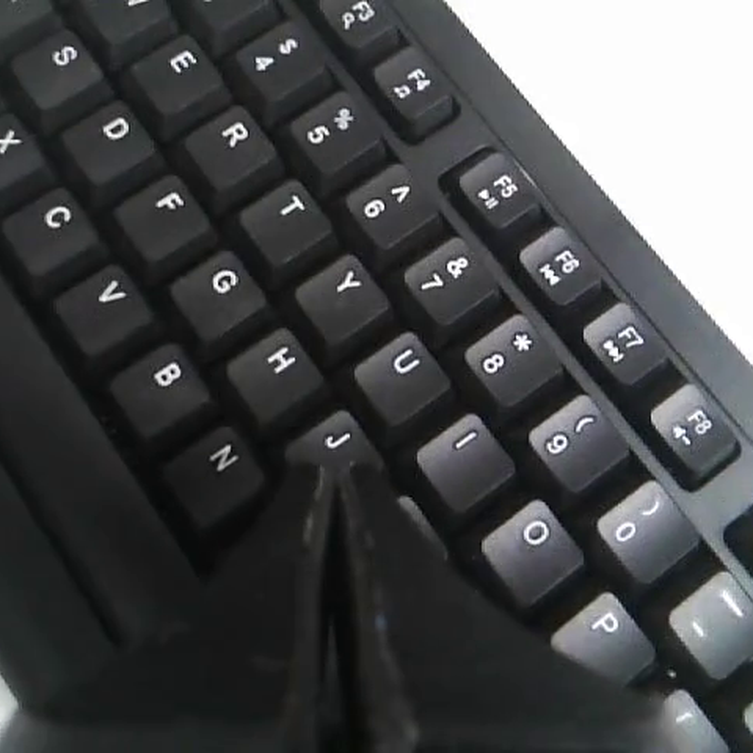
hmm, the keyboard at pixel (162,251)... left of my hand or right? left
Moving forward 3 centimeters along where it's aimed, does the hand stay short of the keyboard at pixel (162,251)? yes
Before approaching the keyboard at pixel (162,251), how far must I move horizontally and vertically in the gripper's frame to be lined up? left: 3.2 centimeters / up: 3.9 centimeters
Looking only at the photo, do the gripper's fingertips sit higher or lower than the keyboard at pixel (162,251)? lower
